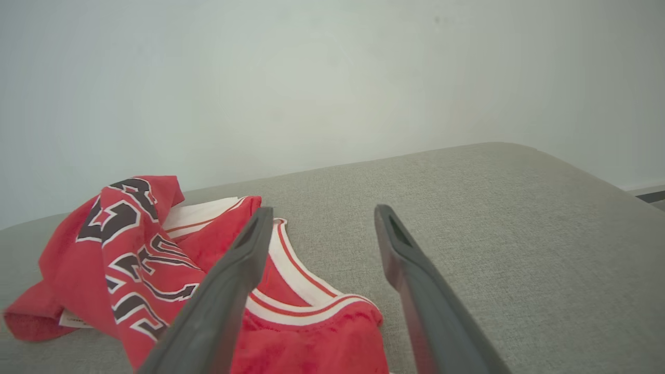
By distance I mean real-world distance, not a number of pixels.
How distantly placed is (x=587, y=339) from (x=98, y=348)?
34.6 centimetres

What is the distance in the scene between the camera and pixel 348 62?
506 millimetres

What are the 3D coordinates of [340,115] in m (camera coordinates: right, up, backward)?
(0.014, 0.200, -0.554)

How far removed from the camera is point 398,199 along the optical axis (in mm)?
303

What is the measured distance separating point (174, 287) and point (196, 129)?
47.8cm

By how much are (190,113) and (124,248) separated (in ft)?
1.541

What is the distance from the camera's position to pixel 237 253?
82 mm

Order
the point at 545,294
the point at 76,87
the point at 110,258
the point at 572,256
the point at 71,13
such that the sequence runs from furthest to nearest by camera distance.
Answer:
the point at 76,87
the point at 71,13
the point at 572,256
the point at 545,294
the point at 110,258

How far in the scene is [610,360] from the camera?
0.139 m

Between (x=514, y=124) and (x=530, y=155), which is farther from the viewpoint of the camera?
(x=514, y=124)

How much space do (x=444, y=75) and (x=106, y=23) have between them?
669 mm

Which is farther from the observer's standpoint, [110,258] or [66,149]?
[66,149]

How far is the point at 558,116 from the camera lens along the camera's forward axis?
22.36 inches

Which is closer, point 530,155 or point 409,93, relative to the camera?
point 530,155

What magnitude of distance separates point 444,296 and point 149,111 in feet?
2.191

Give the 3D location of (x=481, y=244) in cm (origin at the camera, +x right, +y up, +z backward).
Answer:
(13.1, -3.3, -22.5)

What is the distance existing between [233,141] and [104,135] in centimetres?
28.8

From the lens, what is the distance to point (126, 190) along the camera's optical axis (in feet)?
0.697

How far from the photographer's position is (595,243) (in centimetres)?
20.9

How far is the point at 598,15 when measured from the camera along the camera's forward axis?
473 mm

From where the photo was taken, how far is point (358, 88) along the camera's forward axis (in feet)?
1.735

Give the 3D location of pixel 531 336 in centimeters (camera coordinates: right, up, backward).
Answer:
(12.5, -8.2, -15.7)

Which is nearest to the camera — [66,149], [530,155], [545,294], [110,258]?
[110,258]
